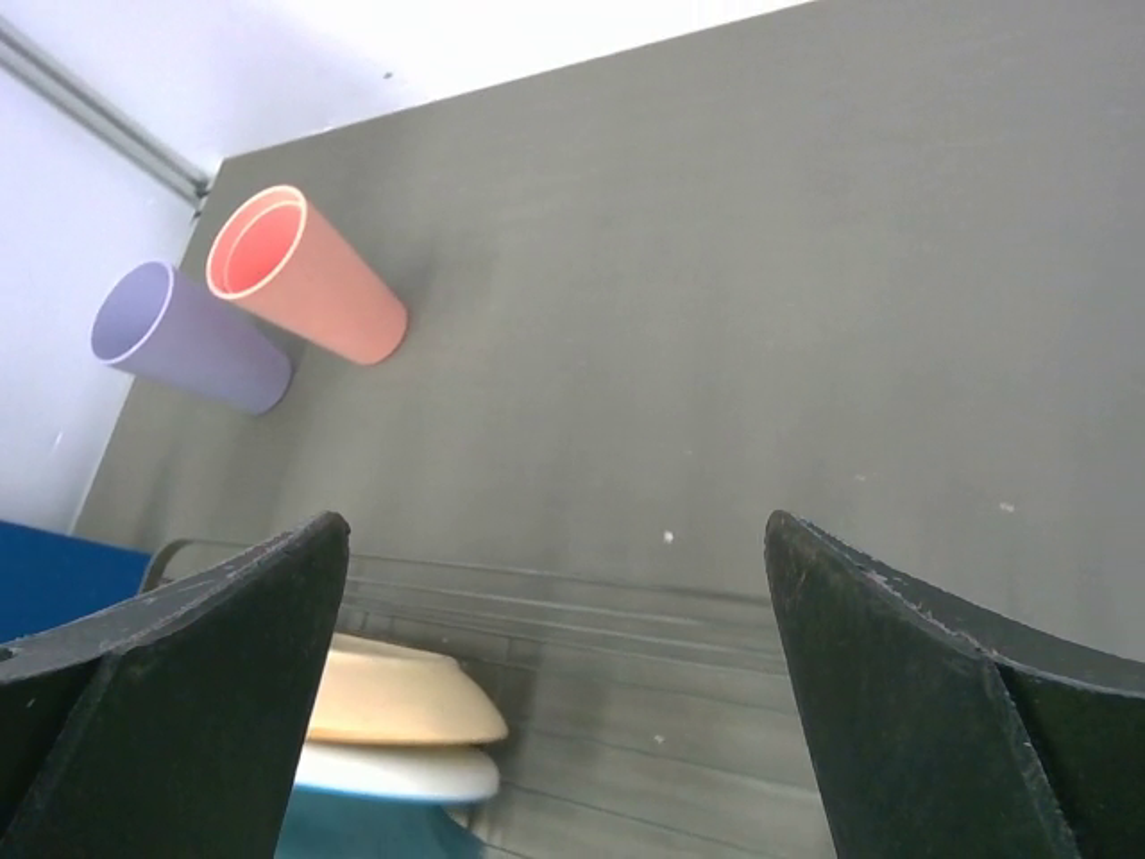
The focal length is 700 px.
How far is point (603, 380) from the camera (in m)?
0.458
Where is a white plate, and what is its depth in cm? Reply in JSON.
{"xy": [455, 773], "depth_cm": 28.0}
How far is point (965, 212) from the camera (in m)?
0.395
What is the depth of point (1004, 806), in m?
0.069
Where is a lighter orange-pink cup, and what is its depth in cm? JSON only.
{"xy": [347, 321], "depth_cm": 50.6}
